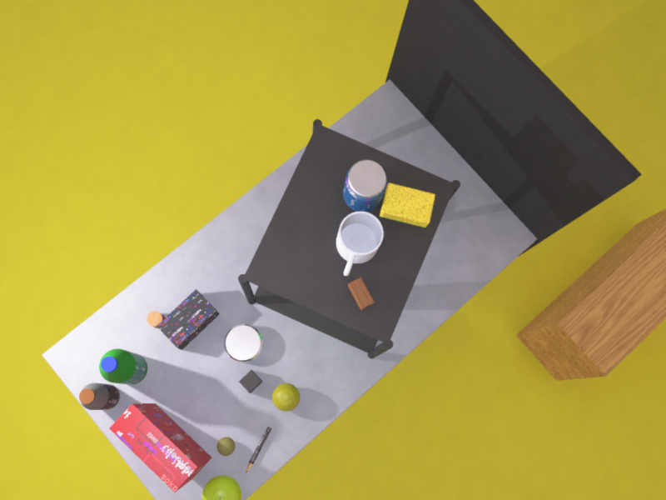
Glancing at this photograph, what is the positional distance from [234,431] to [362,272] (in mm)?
500

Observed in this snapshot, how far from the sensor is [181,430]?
5.025 feet

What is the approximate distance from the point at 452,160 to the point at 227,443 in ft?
2.80

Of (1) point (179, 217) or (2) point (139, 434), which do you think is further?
(1) point (179, 217)

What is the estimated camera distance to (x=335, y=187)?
4.536 ft

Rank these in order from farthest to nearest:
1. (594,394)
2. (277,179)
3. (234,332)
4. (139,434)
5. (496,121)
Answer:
(594,394), (277,179), (234,332), (496,121), (139,434)

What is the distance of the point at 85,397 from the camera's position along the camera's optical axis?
1.40 meters

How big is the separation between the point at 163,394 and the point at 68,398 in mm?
1025

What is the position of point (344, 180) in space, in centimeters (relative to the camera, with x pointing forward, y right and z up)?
(138.7, 2.2, 13.8)

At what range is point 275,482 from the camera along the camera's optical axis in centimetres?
239.9

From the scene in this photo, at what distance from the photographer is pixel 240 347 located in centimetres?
156.3

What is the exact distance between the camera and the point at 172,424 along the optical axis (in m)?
1.50

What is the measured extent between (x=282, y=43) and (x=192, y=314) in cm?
154.4

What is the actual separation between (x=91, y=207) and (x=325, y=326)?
1.33 meters

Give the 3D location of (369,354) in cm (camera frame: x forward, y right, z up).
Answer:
(157.8, 8.2, -23.6)

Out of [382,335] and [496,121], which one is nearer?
[382,335]

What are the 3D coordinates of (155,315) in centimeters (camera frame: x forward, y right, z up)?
(156.2, -39.8, -14.6)

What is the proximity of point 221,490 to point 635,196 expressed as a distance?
1998 mm

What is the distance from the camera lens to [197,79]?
2.70 metres

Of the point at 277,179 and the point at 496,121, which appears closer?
the point at 496,121

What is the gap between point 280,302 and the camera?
1.62 metres

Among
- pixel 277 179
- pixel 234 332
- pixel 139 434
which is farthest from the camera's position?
pixel 277 179

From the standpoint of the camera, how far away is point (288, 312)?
5.300 ft
